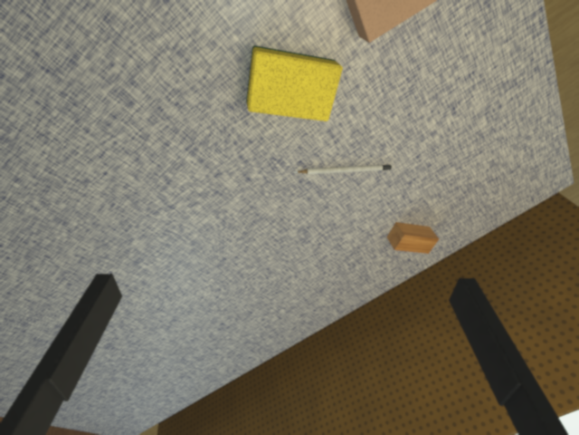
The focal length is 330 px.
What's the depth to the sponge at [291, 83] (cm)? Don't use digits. Thirty-two centimetres
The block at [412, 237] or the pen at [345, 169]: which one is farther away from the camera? The block
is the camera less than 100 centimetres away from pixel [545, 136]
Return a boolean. True
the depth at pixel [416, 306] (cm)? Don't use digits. Sixty-six centimetres
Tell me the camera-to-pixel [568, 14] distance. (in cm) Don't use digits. One hundred sixteen centimetres
